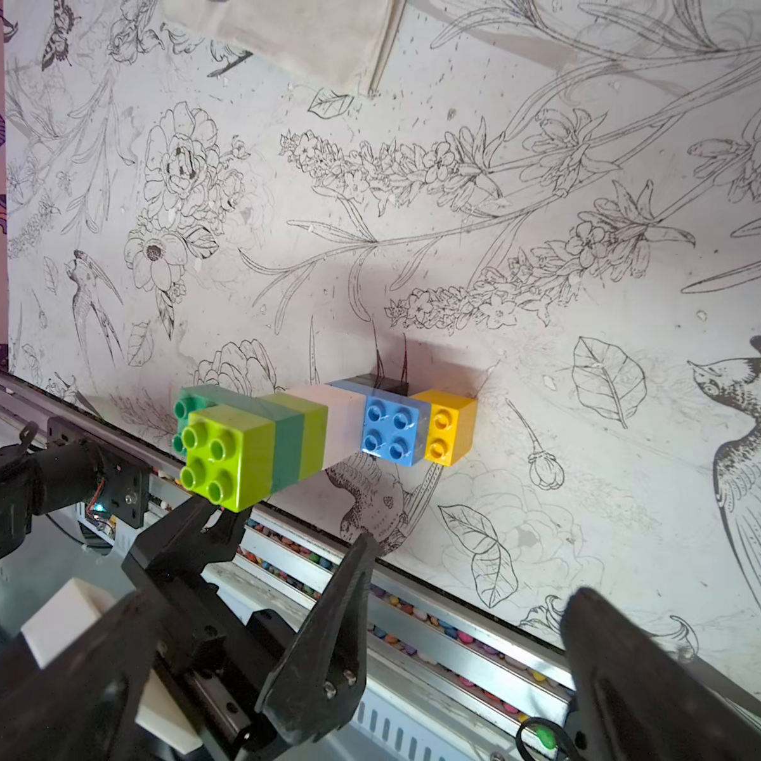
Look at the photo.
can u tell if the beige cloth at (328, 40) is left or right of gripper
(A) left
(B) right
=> A
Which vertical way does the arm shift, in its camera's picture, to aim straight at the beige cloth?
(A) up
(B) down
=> A
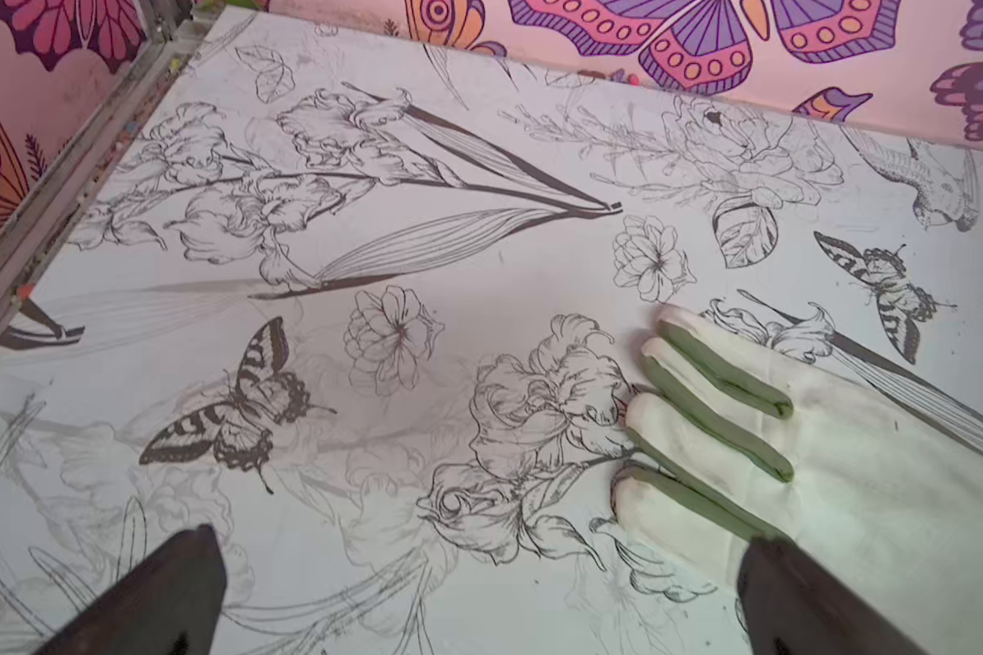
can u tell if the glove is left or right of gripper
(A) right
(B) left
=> A
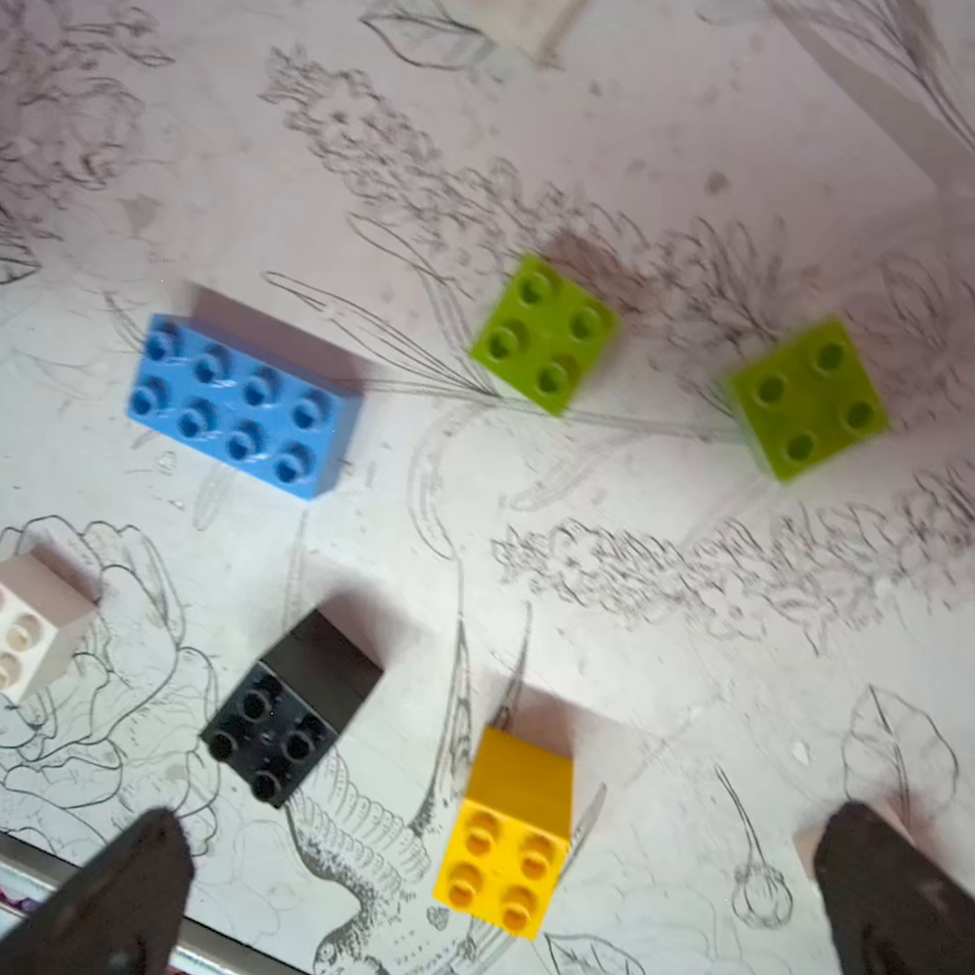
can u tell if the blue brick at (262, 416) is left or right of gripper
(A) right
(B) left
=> B
